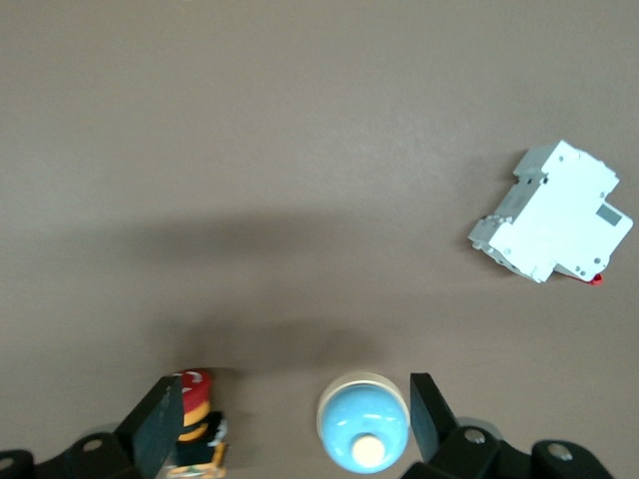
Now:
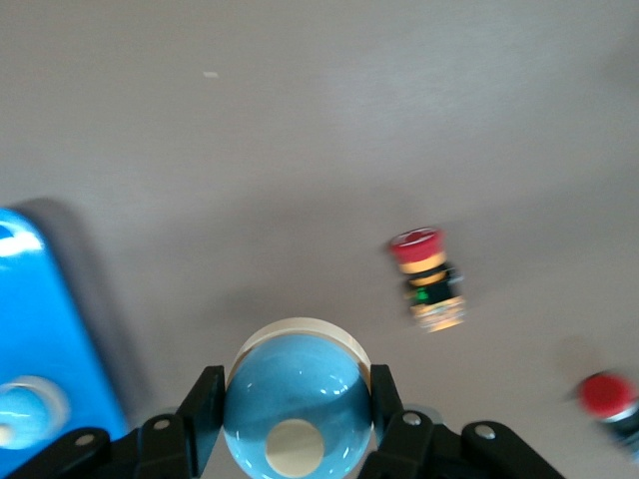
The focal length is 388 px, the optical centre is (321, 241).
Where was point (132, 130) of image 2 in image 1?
out of view
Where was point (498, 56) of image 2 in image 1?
[308, 206]
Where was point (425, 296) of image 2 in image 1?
[178, 455]
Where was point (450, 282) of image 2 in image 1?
[211, 444]
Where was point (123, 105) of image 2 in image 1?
out of view
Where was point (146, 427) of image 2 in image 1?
on the gripper
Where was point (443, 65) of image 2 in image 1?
[249, 201]
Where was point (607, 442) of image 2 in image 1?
out of view
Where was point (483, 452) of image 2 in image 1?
on the gripper
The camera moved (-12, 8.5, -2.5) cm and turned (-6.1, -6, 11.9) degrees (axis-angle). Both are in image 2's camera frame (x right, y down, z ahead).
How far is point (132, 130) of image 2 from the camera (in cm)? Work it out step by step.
Match in image 1: out of view, so can't triangulate
Estimated depth ≈ 31.1 cm
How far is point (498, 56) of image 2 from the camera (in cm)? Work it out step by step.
Match in image 1: (308, 206)
Lens distortion: small
With the camera's turn undone = (308, 206) rotated by (6.1, 6, -11.9) degrees = (337, 163)
Disparity in x = 337 − 498 = -161 px
Pixels from centre = 337 − 321 = 16 px
Depth = (focal length × move right − pixels from centre × move ahead) / disparity = (388 × (-12) − 16 × (-2.5)) / (-161) = (-4656 − (-40)) / (-161) = -4616 / (-161) = 28.7 cm
